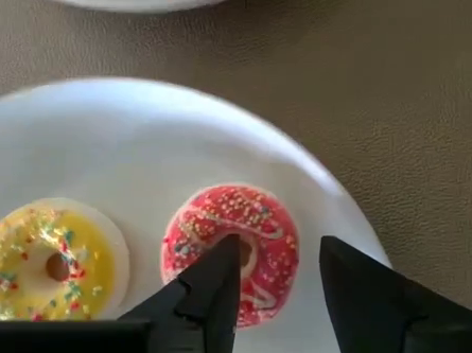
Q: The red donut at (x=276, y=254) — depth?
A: Depth: 4.4 inches.
